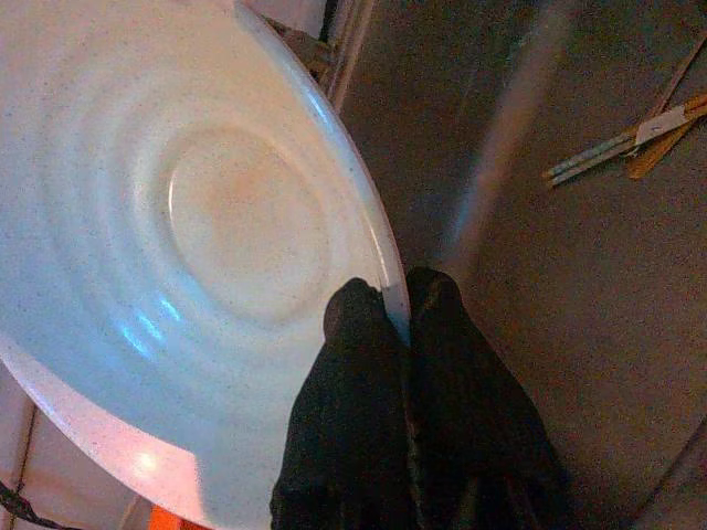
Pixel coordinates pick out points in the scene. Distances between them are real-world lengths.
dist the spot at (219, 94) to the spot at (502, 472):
11 centimetres
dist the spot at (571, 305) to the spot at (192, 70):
31 centimetres
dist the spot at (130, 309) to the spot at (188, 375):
3 centimetres
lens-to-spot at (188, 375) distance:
17 centimetres
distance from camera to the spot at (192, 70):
11 centimetres
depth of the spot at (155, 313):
17 centimetres
